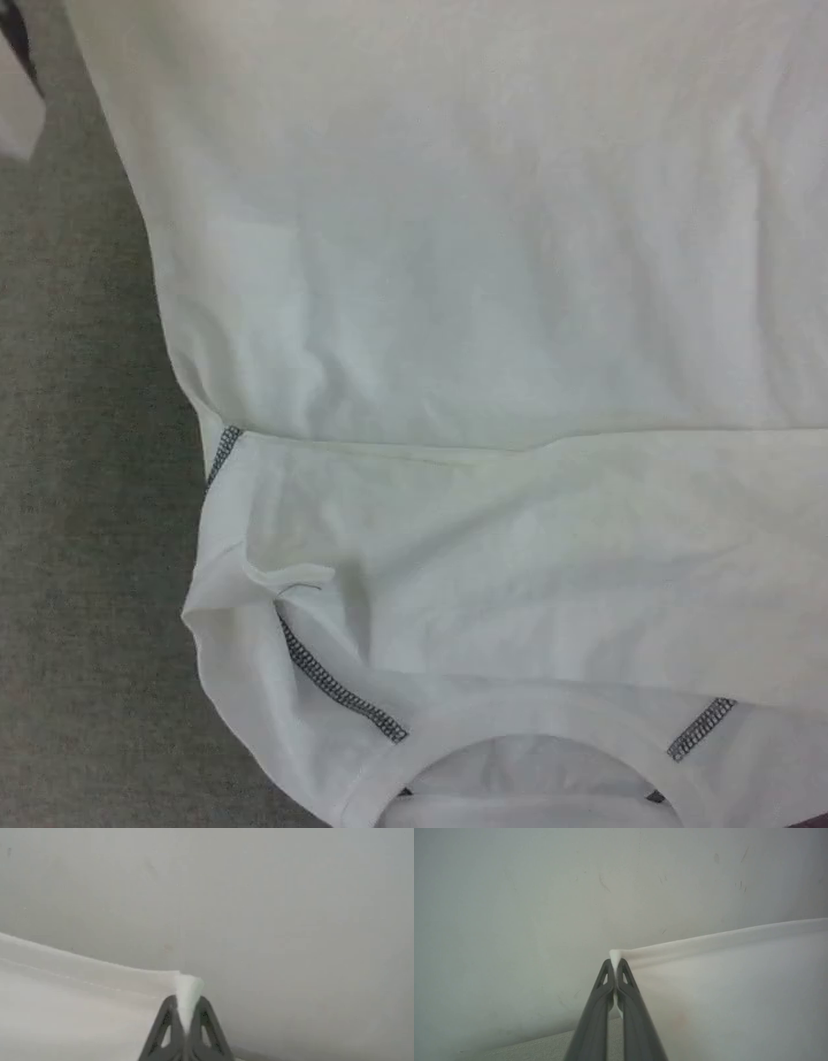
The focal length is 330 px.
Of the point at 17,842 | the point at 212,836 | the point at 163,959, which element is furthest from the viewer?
the point at 163,959

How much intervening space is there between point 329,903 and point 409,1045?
0.20 meters

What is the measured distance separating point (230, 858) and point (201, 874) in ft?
0.09

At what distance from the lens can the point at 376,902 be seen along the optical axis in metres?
0.24

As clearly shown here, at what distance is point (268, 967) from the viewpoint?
0.31 m

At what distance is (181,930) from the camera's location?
0.30m

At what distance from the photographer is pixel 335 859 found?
224 millimetres

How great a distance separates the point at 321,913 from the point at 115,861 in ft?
0.55

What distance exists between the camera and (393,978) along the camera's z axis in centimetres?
28.3

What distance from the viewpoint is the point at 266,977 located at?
321 mm

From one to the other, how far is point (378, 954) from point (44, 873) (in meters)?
0.30

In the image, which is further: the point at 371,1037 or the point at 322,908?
the point at 371,1037

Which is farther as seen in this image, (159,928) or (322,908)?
(159,928)

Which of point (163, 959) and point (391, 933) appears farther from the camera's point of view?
point (163, 959)

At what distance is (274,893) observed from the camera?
25.3 cm

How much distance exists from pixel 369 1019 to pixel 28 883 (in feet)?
1.18

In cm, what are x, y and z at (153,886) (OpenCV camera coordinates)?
(-4.6, -4.8, 27.7)

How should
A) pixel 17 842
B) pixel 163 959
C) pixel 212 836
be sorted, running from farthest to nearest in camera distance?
pixel 163 959 → pixel 17 842 → pixel 212 836

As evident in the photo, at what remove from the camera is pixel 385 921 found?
24.7 cm

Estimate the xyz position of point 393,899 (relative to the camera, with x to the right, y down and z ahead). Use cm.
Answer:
(12.7, -3.1, 23.4)

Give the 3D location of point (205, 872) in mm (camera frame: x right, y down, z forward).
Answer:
(-2, -55, 254)

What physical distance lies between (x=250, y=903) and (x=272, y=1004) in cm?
13.0

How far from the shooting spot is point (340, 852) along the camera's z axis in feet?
0.72
